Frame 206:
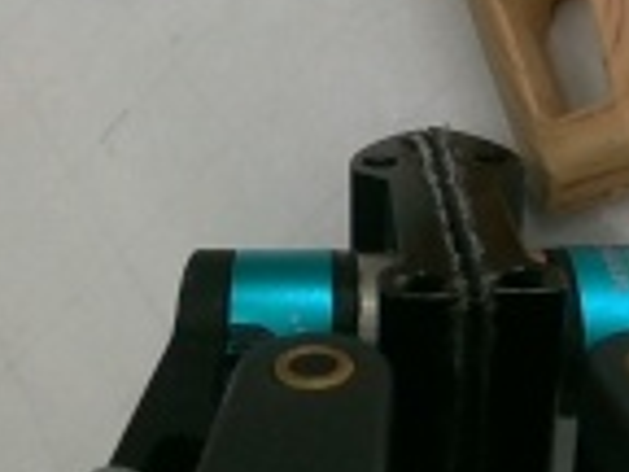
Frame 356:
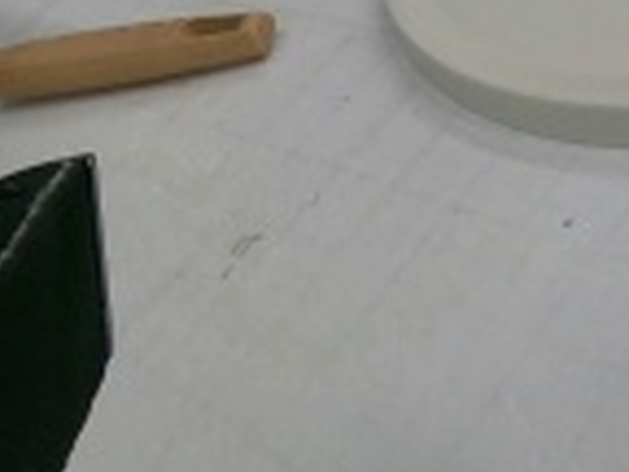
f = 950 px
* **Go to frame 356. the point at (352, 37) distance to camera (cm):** 29.5
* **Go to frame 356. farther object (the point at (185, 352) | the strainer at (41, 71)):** strainer at (41, 71)
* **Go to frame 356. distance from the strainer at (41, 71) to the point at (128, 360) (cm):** 14.2
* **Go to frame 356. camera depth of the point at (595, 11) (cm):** 23.4
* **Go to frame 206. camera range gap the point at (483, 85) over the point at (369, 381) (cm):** 5.1
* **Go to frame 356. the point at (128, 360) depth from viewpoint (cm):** 23.5
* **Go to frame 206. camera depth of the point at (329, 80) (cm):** 13.1
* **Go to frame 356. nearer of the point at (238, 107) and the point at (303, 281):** point at (303, 281)
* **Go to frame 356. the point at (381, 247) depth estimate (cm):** 22.5
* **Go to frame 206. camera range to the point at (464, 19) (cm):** 12.3
